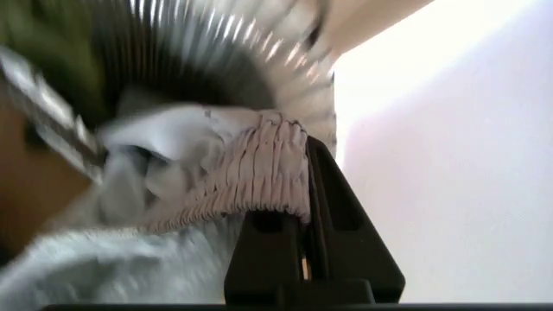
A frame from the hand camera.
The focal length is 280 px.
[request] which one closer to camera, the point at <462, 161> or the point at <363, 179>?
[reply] the point at <462, 161>
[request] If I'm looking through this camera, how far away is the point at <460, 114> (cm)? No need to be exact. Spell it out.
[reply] sixty-five centimetres
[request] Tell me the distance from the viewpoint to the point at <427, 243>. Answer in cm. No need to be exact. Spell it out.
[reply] sixty-seven centimetres
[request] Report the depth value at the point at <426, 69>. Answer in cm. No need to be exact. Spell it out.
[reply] seventy-four centimetres
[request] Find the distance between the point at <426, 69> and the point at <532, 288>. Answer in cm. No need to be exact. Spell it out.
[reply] fifty-three centimetres
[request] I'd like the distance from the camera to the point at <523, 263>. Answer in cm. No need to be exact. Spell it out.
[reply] fifty-three centimetres
